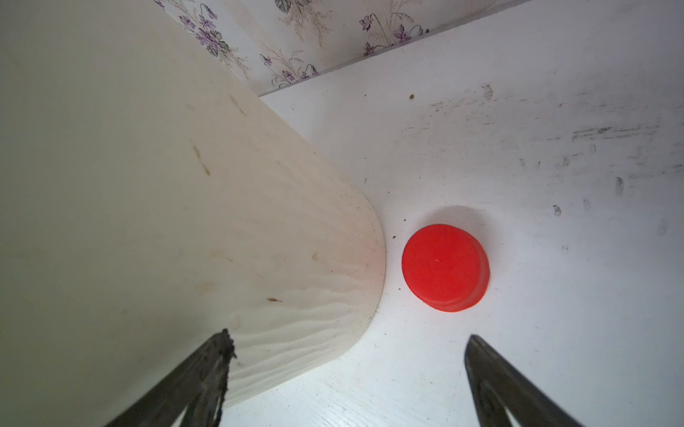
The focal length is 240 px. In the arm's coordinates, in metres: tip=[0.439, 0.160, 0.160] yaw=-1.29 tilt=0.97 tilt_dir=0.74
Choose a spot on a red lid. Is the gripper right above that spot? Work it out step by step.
Red lid: at (445, 264)
Spot straight below the gripper: (438, 328)
Error right in the image ≈ 0.019 m
Error up in the image ≈ 0.047 m
Image right, in the arm's axes = (cos(yaw), sin(yaw)) = (cos(-1.29), sin(-1.29)) = (0.277, -0.961)
Image up, in the arm's axes = (-sin(yaw), cos(yaw)) = (0.961, 0.277)
Move = error right × image right + error up × image up = 0.019 × (0.277, -0.961) + 0.047 × (0.961, 0.277) = (0.050, -0.005) m
New position = tip + move = (0.439, 0.160) + (0.050, -0.005) = (0.489, 0.155) m
Distance to move = √(0.050² + (-0.005)²) = 0.050 m
Lined up (within 0.02 m)? 0.050 ≥ 0.02, so no
